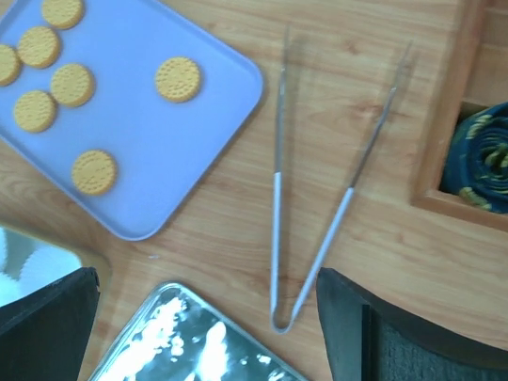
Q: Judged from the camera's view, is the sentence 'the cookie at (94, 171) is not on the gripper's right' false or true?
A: true
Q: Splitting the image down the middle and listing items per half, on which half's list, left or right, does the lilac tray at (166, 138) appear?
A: left
